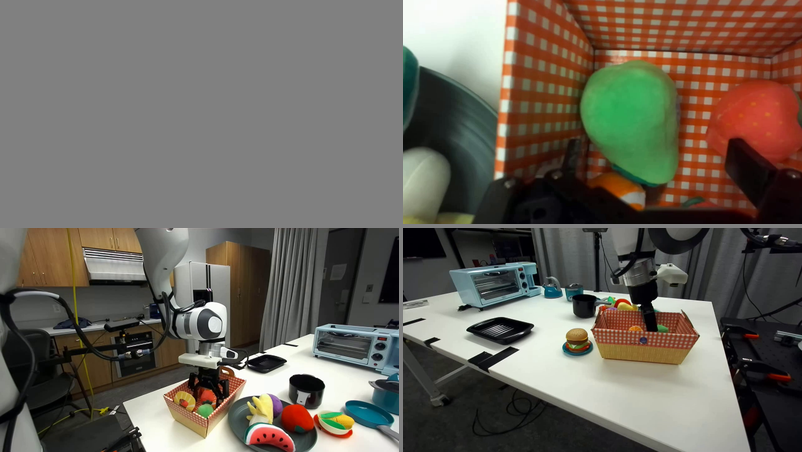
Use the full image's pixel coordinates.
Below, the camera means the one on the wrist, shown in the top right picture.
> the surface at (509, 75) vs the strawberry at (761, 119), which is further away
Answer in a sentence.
The strawberry at (761, 119) is the more distant one.
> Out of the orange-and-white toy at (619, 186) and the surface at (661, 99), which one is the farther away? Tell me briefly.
The orange-and-white toy at (619, 186).
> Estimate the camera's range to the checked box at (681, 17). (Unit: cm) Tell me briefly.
Estimated at 15.0 cm.
